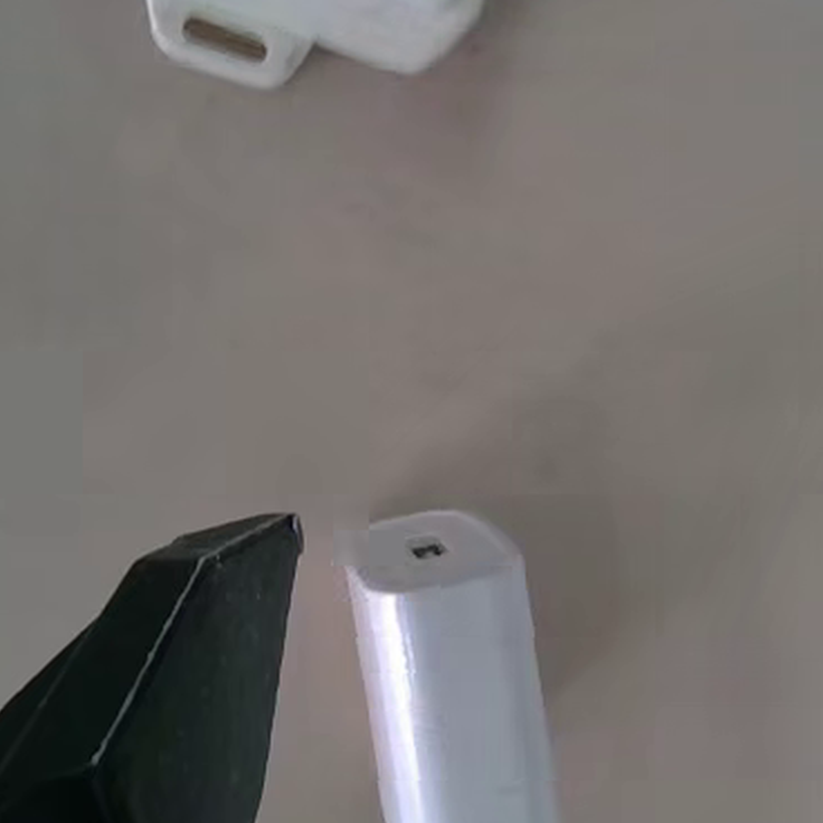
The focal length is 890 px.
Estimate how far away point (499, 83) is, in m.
0.138
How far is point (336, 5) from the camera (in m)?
0.109
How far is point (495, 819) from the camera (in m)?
0.125
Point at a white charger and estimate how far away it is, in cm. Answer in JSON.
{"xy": [448, 694], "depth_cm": 12.1}
